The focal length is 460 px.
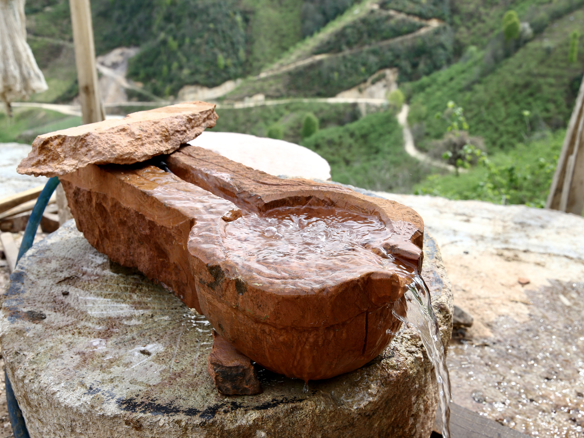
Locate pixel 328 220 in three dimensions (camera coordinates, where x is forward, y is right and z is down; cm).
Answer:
(160, 13, 0)

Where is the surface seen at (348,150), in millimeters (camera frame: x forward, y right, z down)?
(19123, 2396, -2885)

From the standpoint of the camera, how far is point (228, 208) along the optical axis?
1536 millimetres

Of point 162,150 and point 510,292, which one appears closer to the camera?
point 162,150

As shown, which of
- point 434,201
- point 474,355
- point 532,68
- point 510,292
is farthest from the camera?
point 532,68

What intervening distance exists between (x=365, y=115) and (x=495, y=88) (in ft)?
21.2

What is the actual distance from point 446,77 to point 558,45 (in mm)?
5264

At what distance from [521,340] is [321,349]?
77.5 inches

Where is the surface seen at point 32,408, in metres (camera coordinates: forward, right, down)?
(1.40, -0.78, 0.57)

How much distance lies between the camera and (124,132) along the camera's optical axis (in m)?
1.88

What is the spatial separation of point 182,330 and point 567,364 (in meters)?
2.10

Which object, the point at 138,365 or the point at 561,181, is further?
the point at 561,181

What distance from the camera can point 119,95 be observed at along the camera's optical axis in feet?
75.5

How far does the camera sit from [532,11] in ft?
63.1

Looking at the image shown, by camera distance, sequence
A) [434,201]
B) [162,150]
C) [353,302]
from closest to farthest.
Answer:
[353,302] < [162,150] < [434,201]

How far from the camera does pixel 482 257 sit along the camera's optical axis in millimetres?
3439

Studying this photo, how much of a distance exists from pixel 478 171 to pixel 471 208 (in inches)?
410

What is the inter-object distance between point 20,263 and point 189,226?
99 cm

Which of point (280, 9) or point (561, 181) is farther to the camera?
point (280, 9)

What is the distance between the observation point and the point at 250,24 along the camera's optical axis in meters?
24.9

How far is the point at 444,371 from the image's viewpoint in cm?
145

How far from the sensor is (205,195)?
163 centimetres

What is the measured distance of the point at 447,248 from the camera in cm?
353
